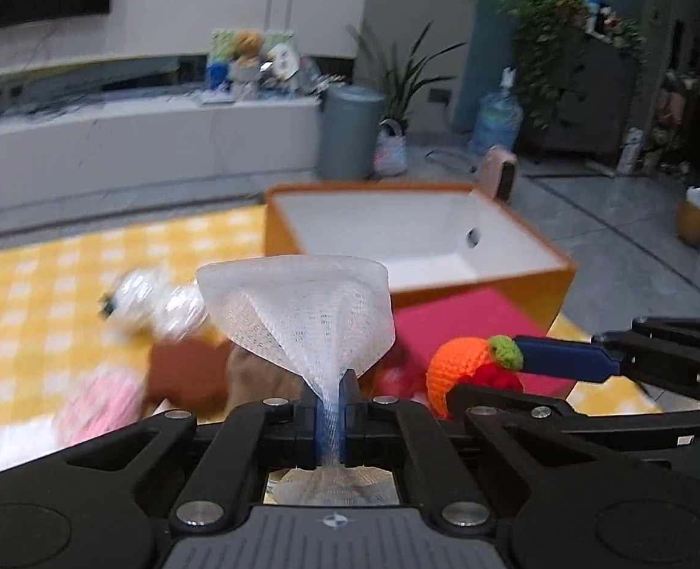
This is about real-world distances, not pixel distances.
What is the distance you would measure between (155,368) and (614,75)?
11.128ft

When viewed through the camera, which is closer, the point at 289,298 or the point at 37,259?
the point at 289,298

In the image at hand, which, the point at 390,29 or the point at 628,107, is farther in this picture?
the point at 628,107

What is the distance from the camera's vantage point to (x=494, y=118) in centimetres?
245.1

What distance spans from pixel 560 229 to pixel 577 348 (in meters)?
1.92

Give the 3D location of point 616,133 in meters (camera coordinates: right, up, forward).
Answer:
(2.083, 1.147, 2.940)

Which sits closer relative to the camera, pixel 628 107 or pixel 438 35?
pixel 438 35

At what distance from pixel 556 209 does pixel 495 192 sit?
41.0 centimetres

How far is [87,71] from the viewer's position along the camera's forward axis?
4.893ft

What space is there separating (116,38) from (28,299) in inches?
60.36

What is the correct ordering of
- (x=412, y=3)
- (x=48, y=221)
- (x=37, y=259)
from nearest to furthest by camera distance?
1. (x=37, y=259)
2. (x=48, y=221)
3. (x=412, y=3)

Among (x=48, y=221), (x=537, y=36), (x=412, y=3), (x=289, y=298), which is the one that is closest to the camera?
(x=289, y=298)

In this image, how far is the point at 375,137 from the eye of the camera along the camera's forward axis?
1837 mm

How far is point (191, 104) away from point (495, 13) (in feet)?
5.99

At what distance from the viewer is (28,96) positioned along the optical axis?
4.601 feet

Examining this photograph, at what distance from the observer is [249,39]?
5.598 ft

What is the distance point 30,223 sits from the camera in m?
1.33

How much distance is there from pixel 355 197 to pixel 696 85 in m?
5.12

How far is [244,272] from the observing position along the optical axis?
0.17 meters

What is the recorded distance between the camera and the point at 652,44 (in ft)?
9.86

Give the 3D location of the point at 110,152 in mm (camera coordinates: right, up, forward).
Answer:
(-921, 506, 1517)

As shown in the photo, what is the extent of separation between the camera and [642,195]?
2.70 metres

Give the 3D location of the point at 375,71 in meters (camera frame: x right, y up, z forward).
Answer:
(0.138, 1.082, 2.139)
